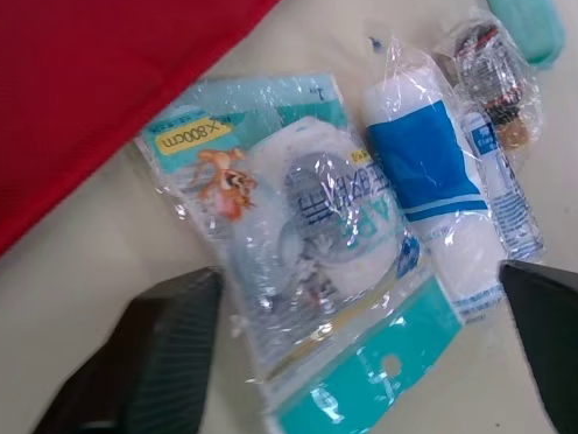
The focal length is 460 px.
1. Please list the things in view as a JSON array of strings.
["red fabric item", "plastic packet with a cartoon character", "white roll with a blue band in clear wrapping", "narrow blue-and-white wrapped item", "dark item in clear wrapping", "teal object", "two dark gripper fingers"]
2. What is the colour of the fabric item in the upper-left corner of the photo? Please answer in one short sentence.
The fabric item is red.
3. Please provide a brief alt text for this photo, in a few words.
Plastic-wrapped supplies on a pale surface
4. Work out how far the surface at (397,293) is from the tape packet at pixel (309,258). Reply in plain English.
Straight line: 38 mm.
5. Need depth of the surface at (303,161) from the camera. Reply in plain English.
About 123 mm.
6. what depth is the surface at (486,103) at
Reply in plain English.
216 mm.
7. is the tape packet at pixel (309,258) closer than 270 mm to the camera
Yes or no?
yes
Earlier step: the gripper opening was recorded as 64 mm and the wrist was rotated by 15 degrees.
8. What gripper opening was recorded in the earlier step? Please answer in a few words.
64 mm
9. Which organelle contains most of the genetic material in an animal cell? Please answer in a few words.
The nucleus
